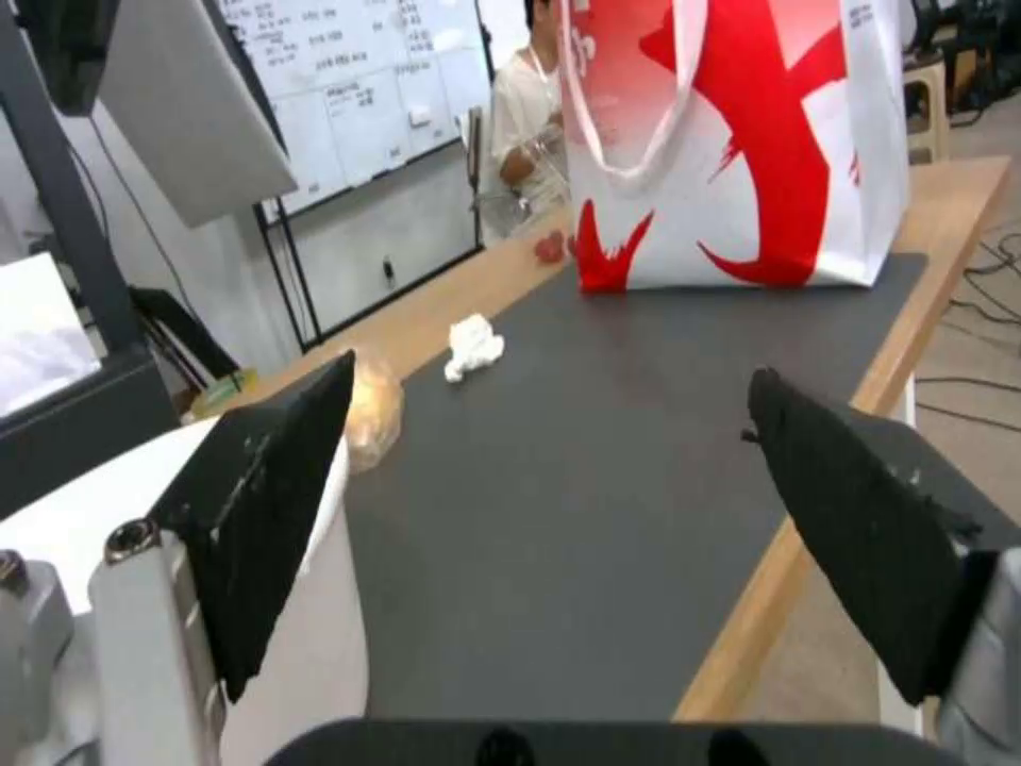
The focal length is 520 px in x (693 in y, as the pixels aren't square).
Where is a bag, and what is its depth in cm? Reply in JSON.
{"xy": [735, 129], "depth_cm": 41.2}
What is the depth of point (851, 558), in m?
0.092
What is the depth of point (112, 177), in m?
2.339
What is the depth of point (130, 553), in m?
0.068
